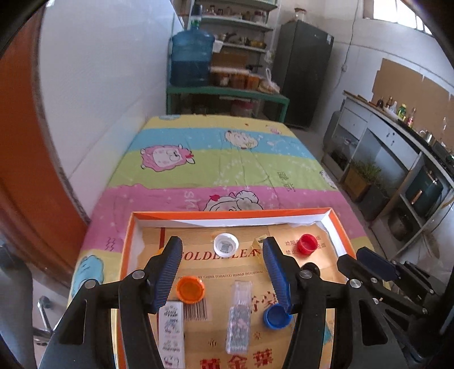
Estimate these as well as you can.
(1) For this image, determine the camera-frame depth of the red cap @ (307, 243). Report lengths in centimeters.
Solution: Around 23.0cm
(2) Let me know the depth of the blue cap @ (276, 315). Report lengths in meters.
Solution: Around 0.148m
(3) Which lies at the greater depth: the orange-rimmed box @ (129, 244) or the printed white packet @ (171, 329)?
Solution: The orange-rimmed box
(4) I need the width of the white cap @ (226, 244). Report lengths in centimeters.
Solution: Around 3.1cm
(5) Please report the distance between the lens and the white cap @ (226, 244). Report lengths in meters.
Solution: Around 0.212m
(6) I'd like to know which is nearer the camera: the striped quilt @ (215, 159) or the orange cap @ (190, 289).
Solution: The orange cap
